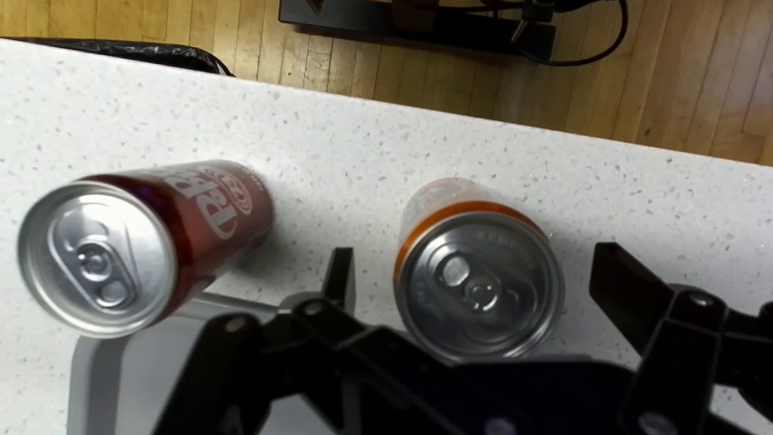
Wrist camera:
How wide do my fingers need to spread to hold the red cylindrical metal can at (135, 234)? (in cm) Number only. 5.2
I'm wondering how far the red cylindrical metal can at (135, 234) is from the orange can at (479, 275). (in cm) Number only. 11.7
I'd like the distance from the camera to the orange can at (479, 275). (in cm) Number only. 14.3
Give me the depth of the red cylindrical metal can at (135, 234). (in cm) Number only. 15.2
